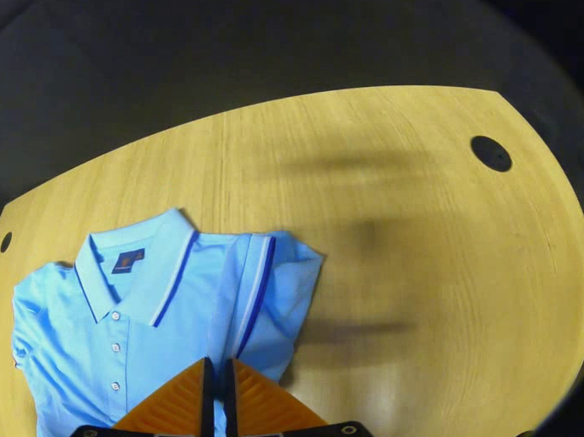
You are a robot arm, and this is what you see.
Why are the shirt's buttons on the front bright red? The buttons on the front aren't red; they are whitish.
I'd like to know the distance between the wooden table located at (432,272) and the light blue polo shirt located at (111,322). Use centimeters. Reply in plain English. Straight line: 28.6 centimetres.
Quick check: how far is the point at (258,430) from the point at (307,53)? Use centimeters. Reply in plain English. Approximately 33.3 centimetres.
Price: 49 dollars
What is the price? The price is 49 dollars.
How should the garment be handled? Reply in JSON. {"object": "polo shirt", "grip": "gently pinch the fabric", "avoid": "pulling on the buttons"}
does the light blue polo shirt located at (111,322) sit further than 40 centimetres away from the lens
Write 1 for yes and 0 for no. 0
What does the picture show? A light blue polo shirt lies partly folded on a wooden table, with orange gripper fingers at the bottom edge of the view.
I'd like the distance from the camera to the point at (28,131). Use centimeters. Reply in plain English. 23.0 centimetres or so.
